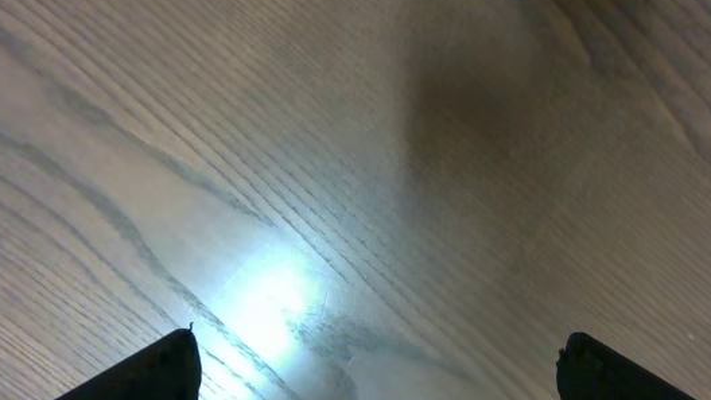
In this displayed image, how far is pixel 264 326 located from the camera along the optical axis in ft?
0.860

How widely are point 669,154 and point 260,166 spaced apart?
0.232 metres

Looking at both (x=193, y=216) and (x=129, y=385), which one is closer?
(x=129, y=385)

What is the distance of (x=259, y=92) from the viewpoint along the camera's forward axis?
251 mm

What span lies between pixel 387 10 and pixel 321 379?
21.7 centimetres

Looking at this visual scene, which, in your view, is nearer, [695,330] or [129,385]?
[129,385]

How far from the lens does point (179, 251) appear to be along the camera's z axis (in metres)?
0.263

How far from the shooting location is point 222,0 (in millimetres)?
249

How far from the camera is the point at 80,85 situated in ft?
0.852

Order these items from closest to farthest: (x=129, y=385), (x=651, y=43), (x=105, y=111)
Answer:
(x=129, y=385), (x=651, y=43), (x=105, y=111)

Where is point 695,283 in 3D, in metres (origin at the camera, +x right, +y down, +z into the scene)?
(0.196, 0.048, 0.239)

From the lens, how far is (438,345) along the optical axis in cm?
25.5

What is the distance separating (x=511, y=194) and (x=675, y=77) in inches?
4.38

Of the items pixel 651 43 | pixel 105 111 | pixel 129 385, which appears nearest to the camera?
pixel 129 385

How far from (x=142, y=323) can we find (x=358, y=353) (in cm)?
13.2

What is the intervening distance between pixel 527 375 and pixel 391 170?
0.476 feet

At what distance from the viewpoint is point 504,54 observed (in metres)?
0.238

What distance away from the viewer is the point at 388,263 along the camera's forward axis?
25.3 centimetres

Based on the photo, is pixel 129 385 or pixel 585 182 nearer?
pixel 129 385

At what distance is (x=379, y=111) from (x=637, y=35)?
0.149m

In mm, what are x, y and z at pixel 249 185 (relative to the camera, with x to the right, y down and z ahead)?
(-60, -8, 256)

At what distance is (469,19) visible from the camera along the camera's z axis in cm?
23.8

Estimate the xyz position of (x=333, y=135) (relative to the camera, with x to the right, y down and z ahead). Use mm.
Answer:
(-12, -37, 250)
